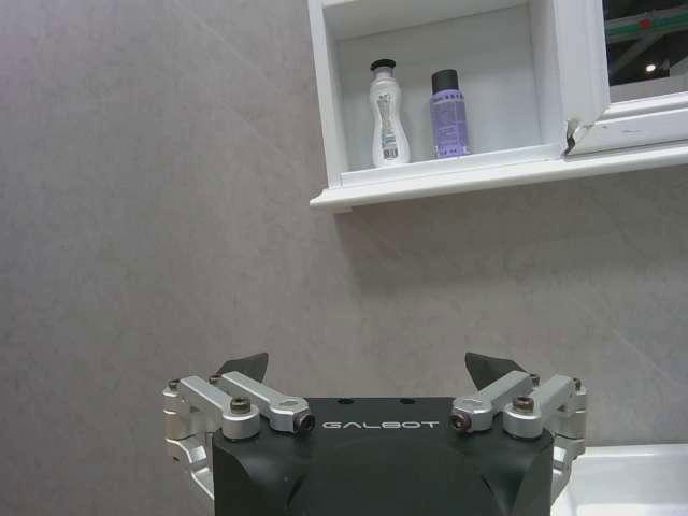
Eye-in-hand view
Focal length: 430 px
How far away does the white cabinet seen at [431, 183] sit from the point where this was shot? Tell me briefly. 498mm or so.
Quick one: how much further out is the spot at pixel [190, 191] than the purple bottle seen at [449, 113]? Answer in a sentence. The gap is 140mm.
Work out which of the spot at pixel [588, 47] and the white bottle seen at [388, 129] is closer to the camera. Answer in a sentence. The spot at pixel [588, 47] is nearer.
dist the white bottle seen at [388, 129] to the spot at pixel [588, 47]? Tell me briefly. approx 238mm
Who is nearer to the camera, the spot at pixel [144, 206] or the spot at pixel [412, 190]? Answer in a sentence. Pretty sure it's the spot at pixel [412, 190].
